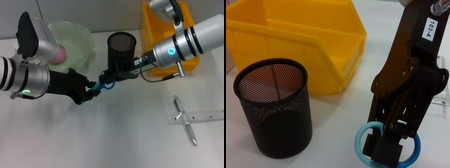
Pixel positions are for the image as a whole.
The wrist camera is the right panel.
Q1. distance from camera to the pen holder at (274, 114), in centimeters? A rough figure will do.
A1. 25 cm

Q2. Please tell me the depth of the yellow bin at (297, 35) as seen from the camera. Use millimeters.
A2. 309 mm

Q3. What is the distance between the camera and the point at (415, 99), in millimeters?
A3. 182 mm

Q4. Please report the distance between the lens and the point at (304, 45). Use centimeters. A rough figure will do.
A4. 32 cm

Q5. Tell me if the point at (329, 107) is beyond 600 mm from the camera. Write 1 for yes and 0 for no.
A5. 0

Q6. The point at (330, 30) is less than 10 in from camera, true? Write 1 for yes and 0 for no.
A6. 0

